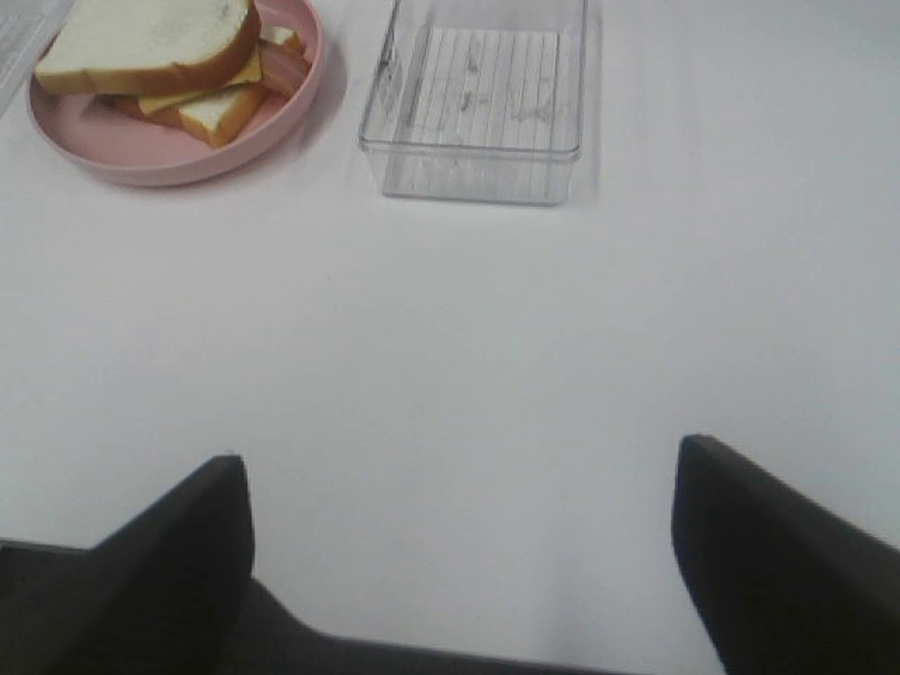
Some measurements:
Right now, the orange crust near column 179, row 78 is 16.6 inches from the gripper tips.
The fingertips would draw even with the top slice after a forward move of 15.5 inches.
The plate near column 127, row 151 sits 17.6 inches from the gripper's fingertips.
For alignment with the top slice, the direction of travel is left.
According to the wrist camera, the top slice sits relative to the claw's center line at 2.7 inches up.
